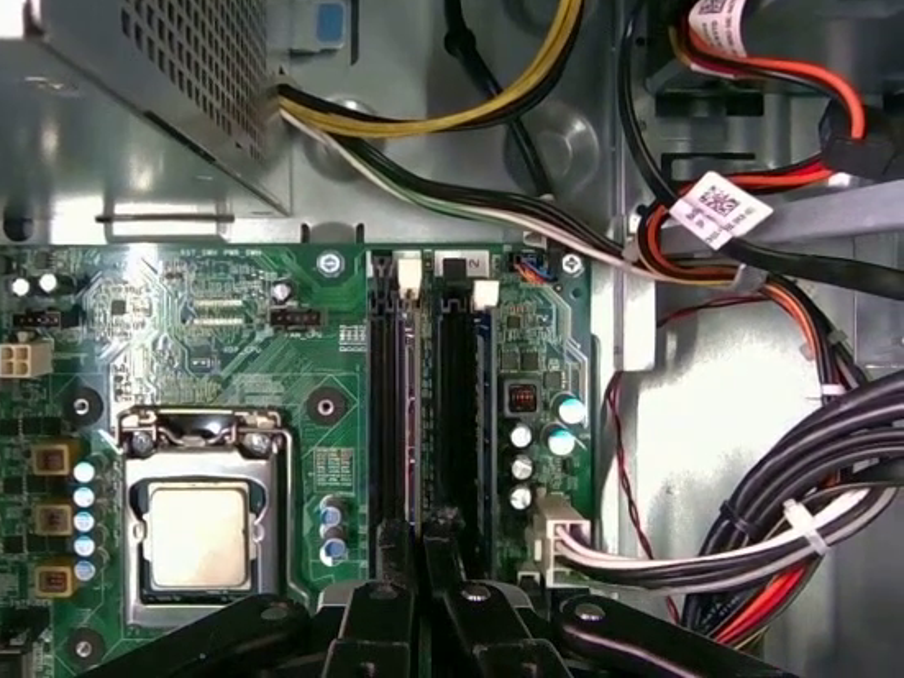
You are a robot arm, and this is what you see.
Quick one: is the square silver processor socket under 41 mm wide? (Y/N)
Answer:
Y
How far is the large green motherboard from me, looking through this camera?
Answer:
198 mm
